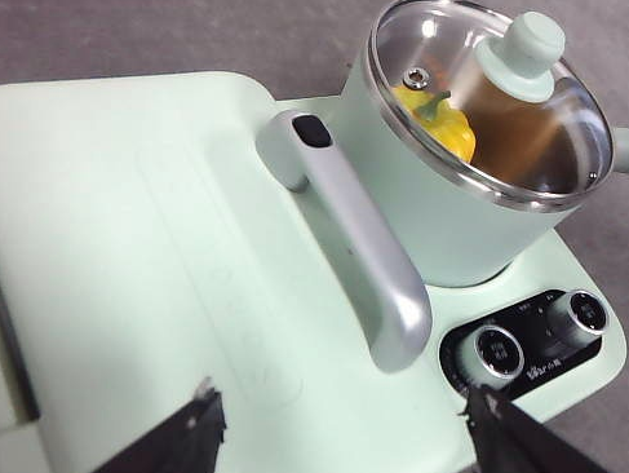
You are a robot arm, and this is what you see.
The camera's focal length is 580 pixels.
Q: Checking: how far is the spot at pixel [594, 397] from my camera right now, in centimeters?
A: Approx. 42.0 centimeters.
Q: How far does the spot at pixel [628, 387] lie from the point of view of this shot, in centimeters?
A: Approx. 43.7 centimeters.
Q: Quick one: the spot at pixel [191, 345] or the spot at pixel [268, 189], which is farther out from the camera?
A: The spot at pixel [268, 189].
